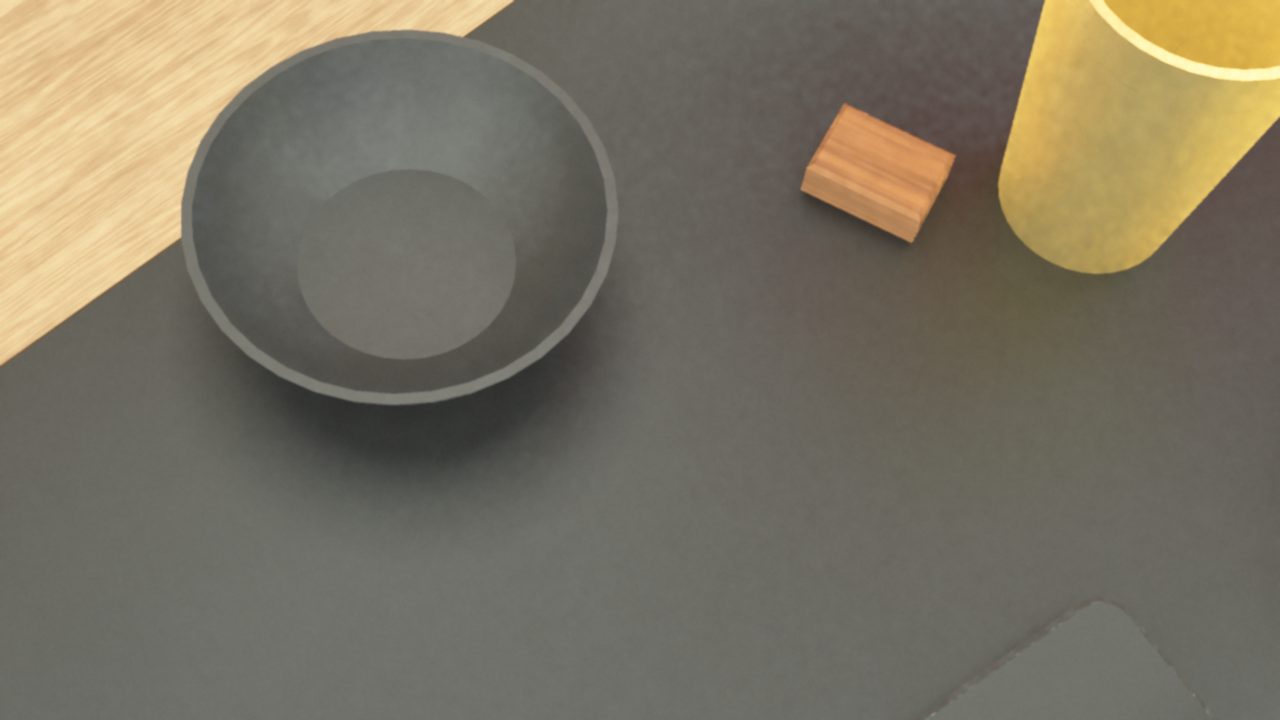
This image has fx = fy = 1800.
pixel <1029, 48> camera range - 0.56 m
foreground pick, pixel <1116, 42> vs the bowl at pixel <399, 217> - pixel <1116, 42>
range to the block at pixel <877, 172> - 0.52 m
